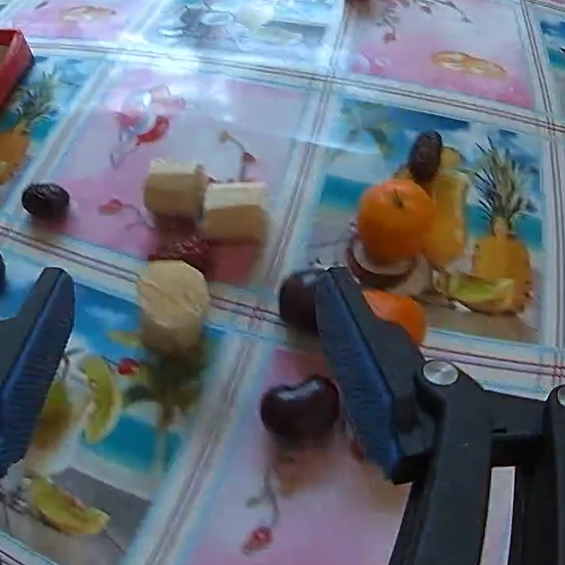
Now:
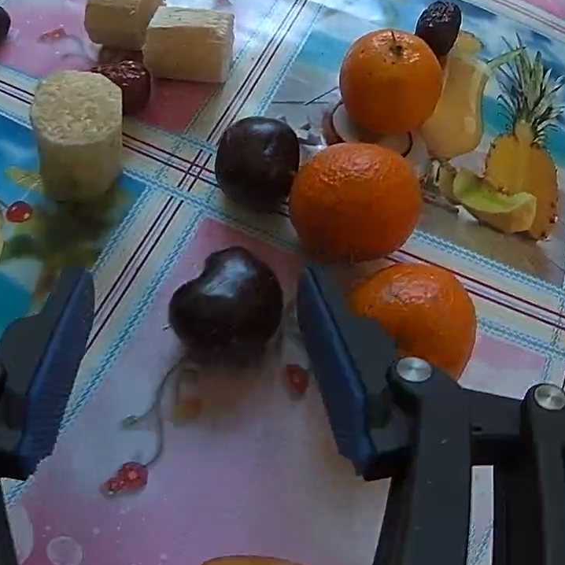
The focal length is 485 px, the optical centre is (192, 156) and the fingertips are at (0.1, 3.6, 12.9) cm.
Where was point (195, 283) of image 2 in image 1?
[274, 393]
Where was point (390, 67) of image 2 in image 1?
[396, 217]
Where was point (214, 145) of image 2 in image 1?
[271, 293]
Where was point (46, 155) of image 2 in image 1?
[156, 332]
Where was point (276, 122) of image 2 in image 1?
[316, 270]
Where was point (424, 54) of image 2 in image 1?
[419, 199]
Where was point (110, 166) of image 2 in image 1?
[199, 326]
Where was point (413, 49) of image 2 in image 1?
[410, 198]
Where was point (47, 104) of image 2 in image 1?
[150, 295]
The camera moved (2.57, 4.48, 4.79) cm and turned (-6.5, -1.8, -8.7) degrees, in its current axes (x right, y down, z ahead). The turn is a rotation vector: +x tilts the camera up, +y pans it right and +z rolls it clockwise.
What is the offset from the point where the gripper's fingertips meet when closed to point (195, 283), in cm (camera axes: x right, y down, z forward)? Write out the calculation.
Same point in image 1: (274, 393)
Lens distortion: too large to triangulate
Depth ≈ 11.9 cm
Right of the camera = (x - centre x) × depth / focal length = (195 - 192) × 11.9 / 485 = 0.1 cm
Down from the camera = (y - centre y) × depth / focal length = (283 - 156) × 11.9 / 485 = 3.1 cm
From the fingertips = (right, down, depth) - fingertips = (0.1, 3.1, 11.9) - (0.1, 3.6, 12.9) = (0.0, -0.5, -1.0) cm
Would the fingertips close on that exact spot? yes
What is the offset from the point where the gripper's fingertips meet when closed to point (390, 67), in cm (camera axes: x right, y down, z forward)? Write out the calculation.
Same point in image 1: (396, 217)
Lens distortion: too large to triangulate
Depth ≈ 14.0 cm
Right of the camera ≈ 6.1 cm
Down from the camera ≈ -2.8 cm
From the fingertips = (right, down, depth) - fingertips = (6.1, -2.8, 14.0) - (0.1, 3.6, 12.9) = (6.0, -6.4, 1.1) cm
Would the fingertips close on that exact spot? no
